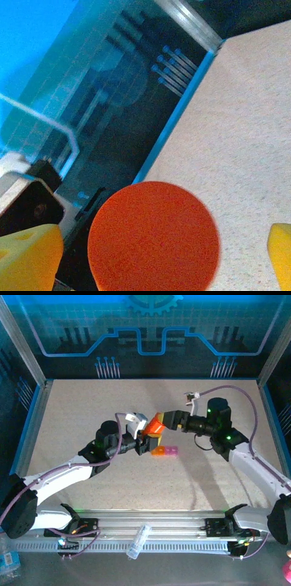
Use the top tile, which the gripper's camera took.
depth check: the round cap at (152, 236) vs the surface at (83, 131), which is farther the surface at (83, 131)
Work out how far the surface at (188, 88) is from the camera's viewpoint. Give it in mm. about 817 millimeters
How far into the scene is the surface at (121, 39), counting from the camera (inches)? about 28.3 inches
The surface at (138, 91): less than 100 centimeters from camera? yep
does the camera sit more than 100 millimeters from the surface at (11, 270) nope
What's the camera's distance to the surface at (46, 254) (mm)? about 84 millimeters
